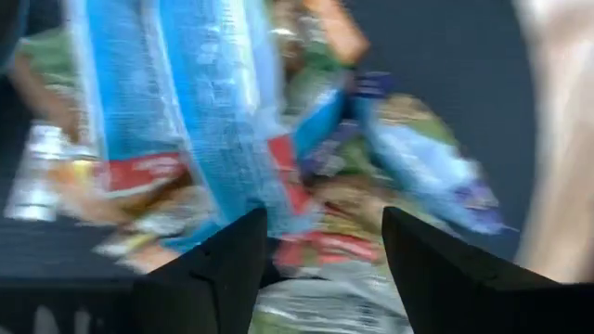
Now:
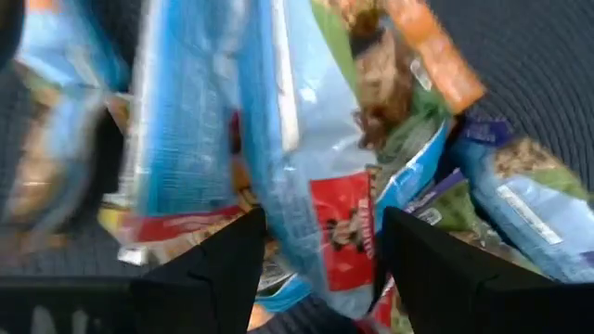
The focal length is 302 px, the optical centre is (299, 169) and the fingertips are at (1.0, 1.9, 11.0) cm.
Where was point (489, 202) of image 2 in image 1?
[379, 149]
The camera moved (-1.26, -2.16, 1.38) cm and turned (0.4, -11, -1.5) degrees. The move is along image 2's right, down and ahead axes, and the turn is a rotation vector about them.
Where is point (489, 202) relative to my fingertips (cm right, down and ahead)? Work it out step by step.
In image 1: (379, 149)
Lens distortion: small
With the camera's turn undone = (379, 149) rotated by (-0.4, 11, 1.5) degrees = (446, 153)
Parallax in y = 153 - 202 = -49 px
Pixels from centre = 153 - 169 = -16 px
Depth = (focal length * move down - pixels from centre * move ahead) / parallax = (302 * (-2.16) - (-16) * 1.38) / (-49) = (-652.32 - (-22.08)) / (-49) = -630.24 / (-49) = 12.9 cm
Right of the camera = (x - centre x) * depth / focal length = (489 - 299) * 12.9 / 302 = 8.1 cm
Down from the camera = (y - centre y) * depth / focal length = (202 - 169) * 12.9 / 302 = 1.4 cm
From the fingertips = (right, down, depth) - fingertips = (8.1, 1.4, 12.9) - (1.0, 1.9, 11.0) = (7.1, -0.5, 1.9) cm
If I closed now, would that point be between the fingertips? no
